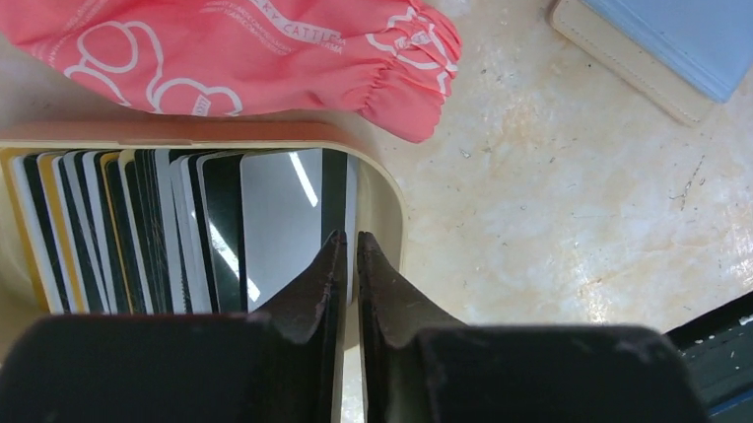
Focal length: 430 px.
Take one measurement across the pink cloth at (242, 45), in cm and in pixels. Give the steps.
Physical span: about 15.1 cm
Edge pixels: (16, 45), (459, 45)
Span in the image = 459 - 16 = 443 px
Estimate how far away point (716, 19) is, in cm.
19.0
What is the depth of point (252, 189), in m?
0.17
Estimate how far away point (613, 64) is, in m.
0.20
